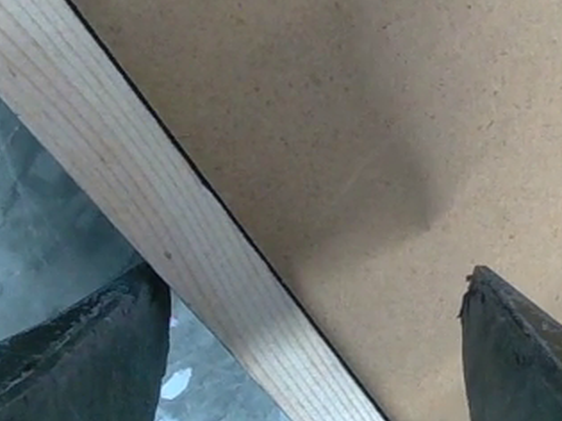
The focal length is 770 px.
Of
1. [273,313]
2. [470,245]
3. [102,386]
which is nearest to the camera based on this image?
[102,386]

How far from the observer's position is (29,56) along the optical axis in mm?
109

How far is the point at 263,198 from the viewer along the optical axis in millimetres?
143

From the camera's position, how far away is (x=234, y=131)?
135mm

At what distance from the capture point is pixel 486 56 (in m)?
0.150

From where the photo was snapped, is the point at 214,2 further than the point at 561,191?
No

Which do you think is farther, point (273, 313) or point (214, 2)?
point (273, 313)

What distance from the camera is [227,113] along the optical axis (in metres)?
0.134

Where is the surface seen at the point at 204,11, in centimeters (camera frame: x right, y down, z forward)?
(-1.2, -3.2, 12.4)

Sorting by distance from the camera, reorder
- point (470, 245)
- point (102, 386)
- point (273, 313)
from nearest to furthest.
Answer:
point (102, 386), point (273, 313), point (470, 245)

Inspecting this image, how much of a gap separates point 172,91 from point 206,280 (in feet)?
0.109

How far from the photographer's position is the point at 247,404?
17.8cm

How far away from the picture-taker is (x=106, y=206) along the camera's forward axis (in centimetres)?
12.2

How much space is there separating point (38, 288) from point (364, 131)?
67mm

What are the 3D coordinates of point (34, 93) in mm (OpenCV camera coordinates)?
(-34, -17, 111)

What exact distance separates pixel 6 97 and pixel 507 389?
0.264 ft

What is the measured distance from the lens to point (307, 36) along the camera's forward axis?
13.3 cm

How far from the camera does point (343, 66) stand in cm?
13.8

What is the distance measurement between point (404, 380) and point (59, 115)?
104 mm

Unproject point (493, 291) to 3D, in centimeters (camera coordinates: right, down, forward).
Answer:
(3.4, 1.3, 12.2)

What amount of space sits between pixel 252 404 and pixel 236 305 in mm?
46

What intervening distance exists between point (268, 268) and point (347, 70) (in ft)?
0.128
